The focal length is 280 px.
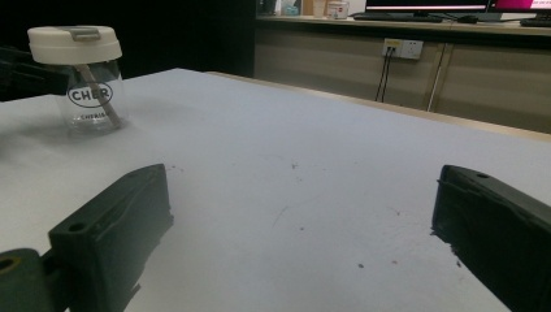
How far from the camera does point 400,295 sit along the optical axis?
6.12 inches

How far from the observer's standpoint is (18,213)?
0.705 feet

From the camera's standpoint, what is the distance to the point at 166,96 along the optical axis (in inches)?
18.72

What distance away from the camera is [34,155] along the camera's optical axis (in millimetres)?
297

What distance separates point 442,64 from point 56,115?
1431 mm

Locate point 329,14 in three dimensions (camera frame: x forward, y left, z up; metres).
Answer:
(1.595, -0.308, 0.798)

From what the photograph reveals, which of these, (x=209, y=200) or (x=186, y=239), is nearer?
(x=186, y=239)

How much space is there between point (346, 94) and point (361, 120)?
1.23m

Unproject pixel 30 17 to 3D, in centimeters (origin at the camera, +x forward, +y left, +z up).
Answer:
(63.4, 55.1, 31.1)

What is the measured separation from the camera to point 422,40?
50.19 inches

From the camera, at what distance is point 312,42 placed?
1529 mm

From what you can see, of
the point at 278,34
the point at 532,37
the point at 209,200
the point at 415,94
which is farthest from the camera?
the point at 278,34

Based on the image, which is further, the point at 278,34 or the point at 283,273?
the point at 278,34

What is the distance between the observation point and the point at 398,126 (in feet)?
1.20

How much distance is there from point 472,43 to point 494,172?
122.1cm

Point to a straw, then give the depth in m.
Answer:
(98, 94), 0.316 m

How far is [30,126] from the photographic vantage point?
363mm

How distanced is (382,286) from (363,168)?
133 mm
